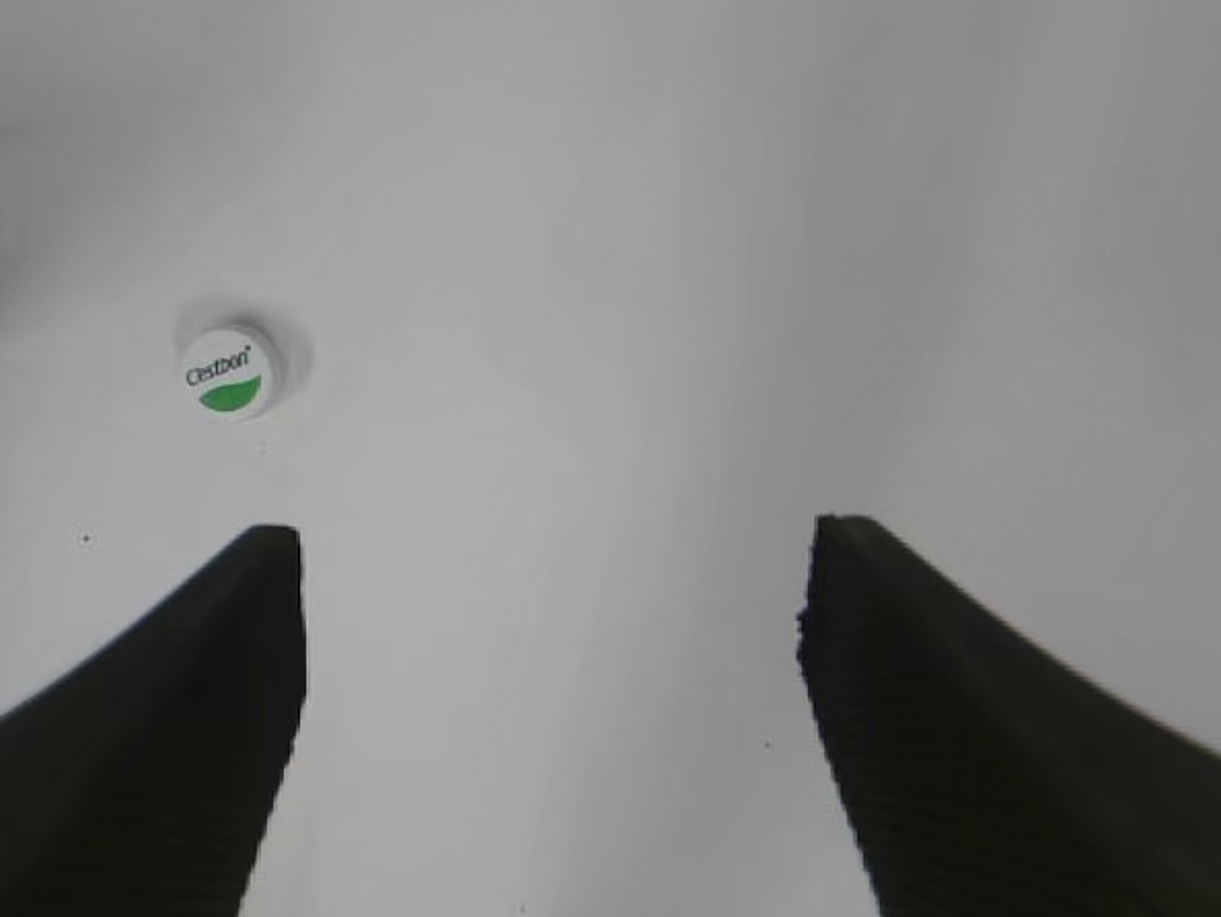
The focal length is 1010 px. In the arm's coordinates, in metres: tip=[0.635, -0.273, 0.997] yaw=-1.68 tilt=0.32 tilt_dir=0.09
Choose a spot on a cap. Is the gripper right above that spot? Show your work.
Cap: at (227, 369)
Where the gripper would land: (589, 394)
Error right in the image ≈ -0.115 m
Error up in the image ≈ 0.010 m
Image right, in the arm's axes = (cos(yaw), sin(yaw)) = (cos(-1.68), sin(-1.68)) = (-0.109, -0.994)
Image up, in the arm's axes = (-sin(yaw), cos(yaw)) = (0.994, -0.109)
Move = error right × image right + error up × image up = -0.115 × (-0.109, -0.994) + 0.010 × (0.994, -0.109) = (0.022, 0.113) m
Goal = tip + move = (0.635, -0.273) + (0.022, 0.113) = (0.657, -0.160) m
Length of the move = √(0.022² + 0.113²) = 0.115 m
Lined up (within 0.02 m)? 0.115 ≥ 0.02, so no
